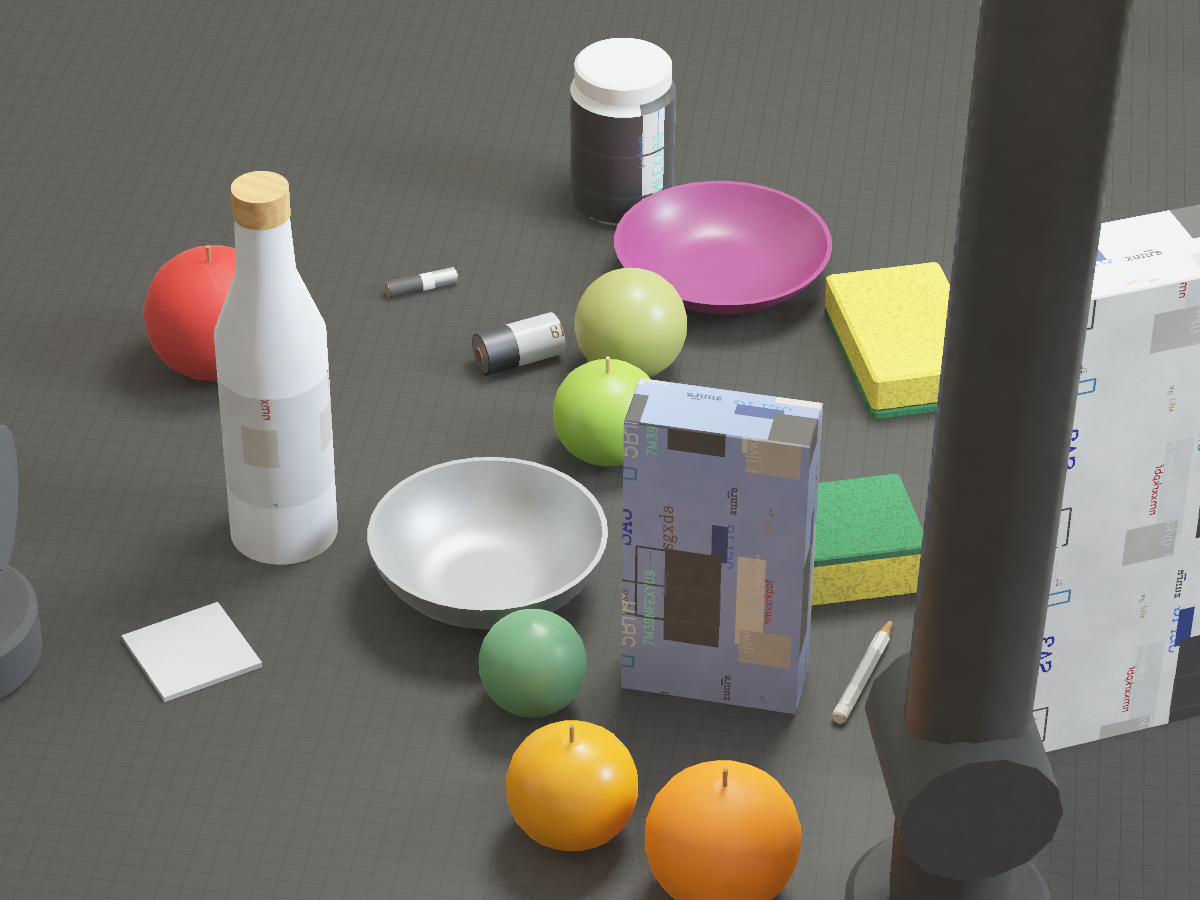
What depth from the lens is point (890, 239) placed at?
2106 mm

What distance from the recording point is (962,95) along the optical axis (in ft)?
7.348

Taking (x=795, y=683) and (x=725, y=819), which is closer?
(x=725, y=819)

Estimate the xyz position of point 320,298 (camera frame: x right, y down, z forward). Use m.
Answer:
(-0.172, -0.093, 2.054)

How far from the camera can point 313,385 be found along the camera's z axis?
179.2 cm

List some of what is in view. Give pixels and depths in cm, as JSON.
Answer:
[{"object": "battery", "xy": [421, 282], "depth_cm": 205.3}, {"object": "ball", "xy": [631, 320], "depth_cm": 194.4}]

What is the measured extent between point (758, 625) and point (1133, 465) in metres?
0.219

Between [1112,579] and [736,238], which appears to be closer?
[1112,579]

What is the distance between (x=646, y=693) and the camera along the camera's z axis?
1772mm

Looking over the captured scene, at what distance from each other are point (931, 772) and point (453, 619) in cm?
36.0

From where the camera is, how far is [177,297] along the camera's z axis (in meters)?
1.941

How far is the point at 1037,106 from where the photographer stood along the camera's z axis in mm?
1301

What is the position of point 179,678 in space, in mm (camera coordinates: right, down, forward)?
(-223, 121, 1775)

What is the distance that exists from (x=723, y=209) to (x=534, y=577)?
362mm

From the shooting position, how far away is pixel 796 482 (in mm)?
1664

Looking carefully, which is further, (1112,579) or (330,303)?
(330,303)

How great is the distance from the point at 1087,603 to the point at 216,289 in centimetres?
56.1

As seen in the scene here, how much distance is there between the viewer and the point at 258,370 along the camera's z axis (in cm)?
177.2
